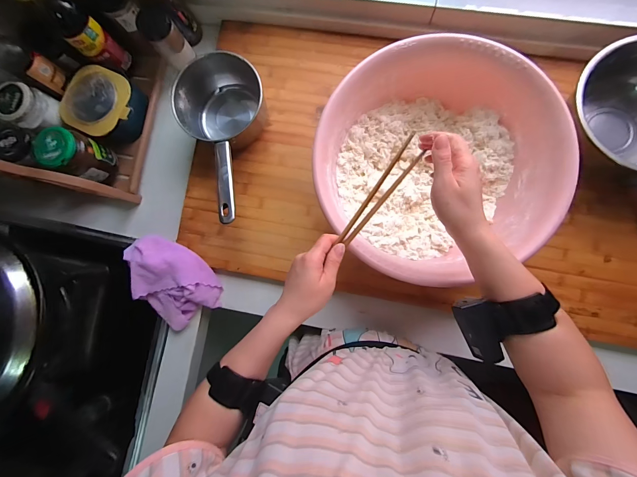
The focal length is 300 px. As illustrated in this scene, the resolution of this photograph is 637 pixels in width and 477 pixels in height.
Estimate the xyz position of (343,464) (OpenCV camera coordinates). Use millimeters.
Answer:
(17, 153, 203)

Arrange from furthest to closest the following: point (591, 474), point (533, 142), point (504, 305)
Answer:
point (533, 142) → point (504, 305) → point (591, 474)

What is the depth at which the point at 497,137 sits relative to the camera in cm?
48.8

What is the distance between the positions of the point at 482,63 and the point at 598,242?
1.259ft

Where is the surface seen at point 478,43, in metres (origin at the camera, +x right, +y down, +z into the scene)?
(0.223, -0.271, 0.418)

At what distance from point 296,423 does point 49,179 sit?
0.509m

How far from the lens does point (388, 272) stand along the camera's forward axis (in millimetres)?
417

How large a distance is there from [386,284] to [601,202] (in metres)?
0.414

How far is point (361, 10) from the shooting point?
54.8 centimetres

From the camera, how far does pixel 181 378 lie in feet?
1.793

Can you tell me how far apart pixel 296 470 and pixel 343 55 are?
0.630 meters

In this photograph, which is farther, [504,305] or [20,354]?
[20,354]

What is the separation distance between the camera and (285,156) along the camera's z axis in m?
0.558

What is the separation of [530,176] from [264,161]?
1.446ft

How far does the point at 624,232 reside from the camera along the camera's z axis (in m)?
0.528

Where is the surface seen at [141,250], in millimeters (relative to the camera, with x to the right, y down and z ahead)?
(-294, 20, 499)

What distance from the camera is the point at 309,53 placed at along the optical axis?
1.895 ft

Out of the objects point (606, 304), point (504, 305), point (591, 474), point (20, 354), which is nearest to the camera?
point (591, 474)

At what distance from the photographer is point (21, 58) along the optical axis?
490mm

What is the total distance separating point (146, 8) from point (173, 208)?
1.158 feet

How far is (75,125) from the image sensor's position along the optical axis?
1.710 feet

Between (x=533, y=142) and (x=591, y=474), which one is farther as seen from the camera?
(x=533, y=142)

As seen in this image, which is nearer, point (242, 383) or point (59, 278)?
point (242, 383)
